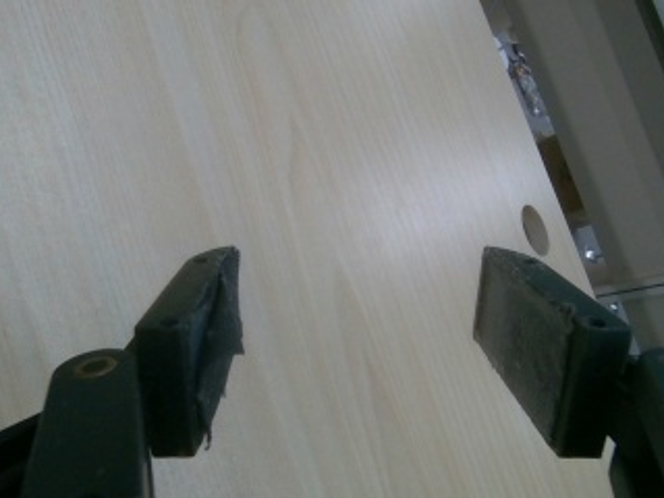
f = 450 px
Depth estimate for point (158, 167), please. Approximately 18.7 centimeters
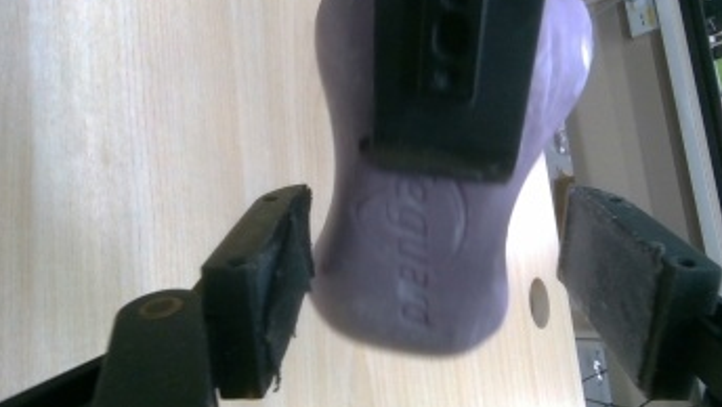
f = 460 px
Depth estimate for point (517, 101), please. Approximately 6.1 centimeters
